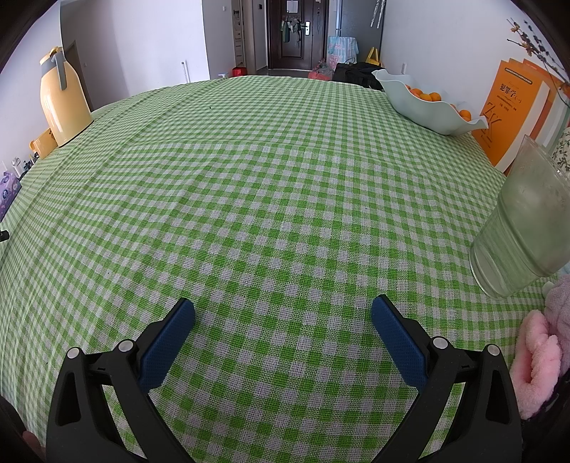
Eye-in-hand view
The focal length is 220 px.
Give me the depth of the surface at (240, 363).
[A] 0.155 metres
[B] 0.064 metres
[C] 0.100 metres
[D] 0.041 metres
[C] 0.100 metres
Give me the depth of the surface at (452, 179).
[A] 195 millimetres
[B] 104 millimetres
[A] 195 millimetres
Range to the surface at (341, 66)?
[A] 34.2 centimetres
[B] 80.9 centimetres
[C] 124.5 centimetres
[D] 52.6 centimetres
[C] 124.5 centimetres
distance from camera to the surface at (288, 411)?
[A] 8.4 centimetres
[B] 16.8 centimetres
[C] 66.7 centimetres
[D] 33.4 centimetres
[A] 8.4 centimetres
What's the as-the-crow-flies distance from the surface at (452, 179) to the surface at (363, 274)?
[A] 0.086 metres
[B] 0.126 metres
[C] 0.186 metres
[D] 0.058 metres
[C] 0.186 metres
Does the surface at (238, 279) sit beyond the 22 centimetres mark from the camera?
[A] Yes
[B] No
[B] No
